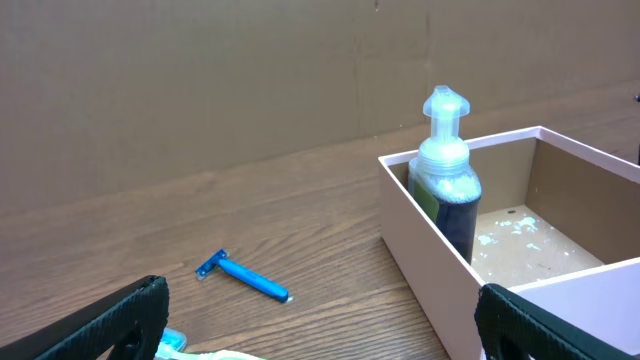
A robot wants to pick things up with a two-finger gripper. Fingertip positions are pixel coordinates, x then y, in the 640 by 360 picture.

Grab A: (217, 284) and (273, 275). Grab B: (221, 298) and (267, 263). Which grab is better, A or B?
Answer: B

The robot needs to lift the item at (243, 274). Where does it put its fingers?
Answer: [[233, 292], [253, 267]]

